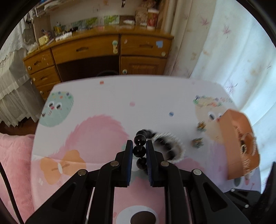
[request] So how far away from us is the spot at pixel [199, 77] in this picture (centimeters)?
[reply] Looks like 41.3 cm.
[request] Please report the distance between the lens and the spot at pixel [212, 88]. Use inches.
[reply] It's about 12.6 in away.
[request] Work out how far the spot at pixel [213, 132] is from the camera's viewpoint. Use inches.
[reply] Roughly 8.4 in from the viewpoint.
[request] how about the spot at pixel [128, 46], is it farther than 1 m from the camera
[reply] no
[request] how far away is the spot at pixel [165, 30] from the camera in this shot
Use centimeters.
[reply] Roughly 60.5 cm.
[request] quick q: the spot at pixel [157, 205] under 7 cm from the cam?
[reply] no
